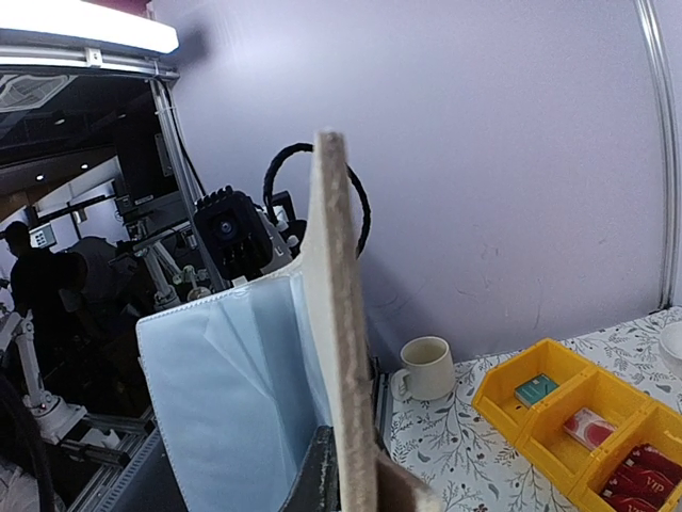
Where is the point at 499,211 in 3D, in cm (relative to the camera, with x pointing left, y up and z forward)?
(-30.4, 8.2, 65.6)

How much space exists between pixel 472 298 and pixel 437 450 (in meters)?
0.33

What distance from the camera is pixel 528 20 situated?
1.705ft

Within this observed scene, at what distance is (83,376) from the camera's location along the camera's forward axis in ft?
8.56

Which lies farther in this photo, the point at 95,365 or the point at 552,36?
the point at 95,365

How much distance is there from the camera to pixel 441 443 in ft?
1.69

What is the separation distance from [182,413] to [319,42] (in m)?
0.67

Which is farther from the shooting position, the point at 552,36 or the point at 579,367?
the point at 552,36

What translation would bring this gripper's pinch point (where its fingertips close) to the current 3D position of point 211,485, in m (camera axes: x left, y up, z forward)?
(0.047, -0.029, 0.011)

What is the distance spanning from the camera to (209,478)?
0.10 meters

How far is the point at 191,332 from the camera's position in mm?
107

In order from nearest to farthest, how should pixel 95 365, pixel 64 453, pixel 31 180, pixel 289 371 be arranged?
pixel 289 371, pixel 64 453, pixel 95 365, pixel 31 180

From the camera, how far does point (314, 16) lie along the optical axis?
22.94 inches

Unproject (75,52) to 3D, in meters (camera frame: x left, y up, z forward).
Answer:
(0.398, 0.300, 0.380)

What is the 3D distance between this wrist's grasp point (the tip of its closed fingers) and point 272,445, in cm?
2.7

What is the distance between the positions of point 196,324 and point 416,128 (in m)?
0.61

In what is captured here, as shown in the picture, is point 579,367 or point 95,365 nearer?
point 579,367

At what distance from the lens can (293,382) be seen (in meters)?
0.10

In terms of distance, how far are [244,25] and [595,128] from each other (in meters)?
0.72

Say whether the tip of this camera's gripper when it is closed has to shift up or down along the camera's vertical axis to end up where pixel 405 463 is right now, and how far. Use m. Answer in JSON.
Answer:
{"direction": "down", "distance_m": 0.274}

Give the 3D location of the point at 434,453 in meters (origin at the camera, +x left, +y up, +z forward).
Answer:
(-0.144, -0.313, 0.499)

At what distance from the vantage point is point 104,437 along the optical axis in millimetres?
681

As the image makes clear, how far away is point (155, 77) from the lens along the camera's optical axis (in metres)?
0.59

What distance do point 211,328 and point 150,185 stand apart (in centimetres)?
86.1

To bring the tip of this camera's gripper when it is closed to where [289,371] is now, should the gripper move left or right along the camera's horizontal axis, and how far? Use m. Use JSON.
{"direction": "left", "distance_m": 0.017}

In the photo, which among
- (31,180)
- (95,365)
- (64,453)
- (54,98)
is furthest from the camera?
(31,180)

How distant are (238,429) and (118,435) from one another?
34.14 inches
